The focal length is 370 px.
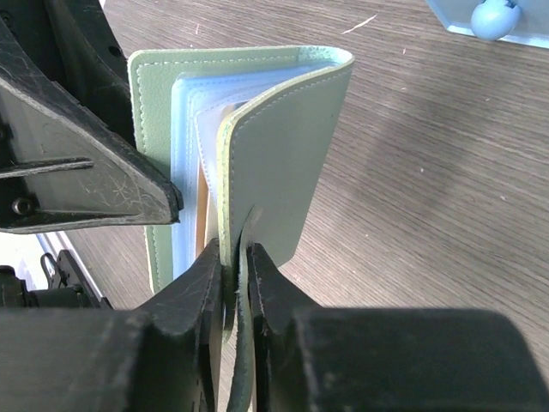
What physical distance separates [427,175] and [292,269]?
11.5 centimetres

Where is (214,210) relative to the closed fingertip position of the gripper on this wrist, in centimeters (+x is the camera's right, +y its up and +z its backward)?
(-0.5, 1.6, 2.5)

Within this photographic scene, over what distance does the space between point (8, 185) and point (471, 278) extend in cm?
23.0

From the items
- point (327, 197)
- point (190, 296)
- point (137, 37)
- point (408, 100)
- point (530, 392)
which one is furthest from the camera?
point (137, 37)

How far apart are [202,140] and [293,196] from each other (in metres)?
0.047

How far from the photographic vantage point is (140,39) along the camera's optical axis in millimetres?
444

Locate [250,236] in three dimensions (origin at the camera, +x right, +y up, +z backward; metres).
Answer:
(-0.009, -0.011, -0.131)

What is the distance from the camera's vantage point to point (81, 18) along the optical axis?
0.151 meters

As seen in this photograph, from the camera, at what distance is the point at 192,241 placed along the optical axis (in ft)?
0.453

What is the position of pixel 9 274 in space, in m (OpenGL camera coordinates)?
(-0.317, -0.082, -0.414)

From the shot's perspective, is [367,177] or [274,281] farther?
[367,177]

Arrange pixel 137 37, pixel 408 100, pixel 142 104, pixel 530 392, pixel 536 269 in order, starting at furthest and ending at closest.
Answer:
pixel 137 37, pixel 408 100, pixel 536 269, pixel 142 104, pixel 530 392

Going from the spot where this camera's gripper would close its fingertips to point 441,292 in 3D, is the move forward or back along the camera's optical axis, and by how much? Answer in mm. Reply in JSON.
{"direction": "forward", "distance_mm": 71}

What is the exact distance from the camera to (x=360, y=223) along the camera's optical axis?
0.828ft

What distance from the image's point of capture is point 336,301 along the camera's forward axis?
25.8 cm

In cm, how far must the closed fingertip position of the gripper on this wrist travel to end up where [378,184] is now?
13.2

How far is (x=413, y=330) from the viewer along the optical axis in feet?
0.113

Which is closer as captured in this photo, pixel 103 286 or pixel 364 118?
pixel 364 118

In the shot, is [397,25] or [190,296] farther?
[397,25]

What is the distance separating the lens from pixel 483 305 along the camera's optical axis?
0.206 m

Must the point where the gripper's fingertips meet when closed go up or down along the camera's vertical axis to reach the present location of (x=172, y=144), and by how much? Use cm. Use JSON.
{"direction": "up", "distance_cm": 3.8}

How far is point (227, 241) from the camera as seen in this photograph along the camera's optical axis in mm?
116

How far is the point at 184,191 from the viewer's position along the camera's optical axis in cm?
12.9

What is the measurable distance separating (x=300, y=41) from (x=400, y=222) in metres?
0.161

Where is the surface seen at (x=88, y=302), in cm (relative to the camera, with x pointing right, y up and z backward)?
(-23.9, -12.4, -45.6)

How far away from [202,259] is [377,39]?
0.691ft

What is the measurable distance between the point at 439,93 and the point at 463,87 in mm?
13
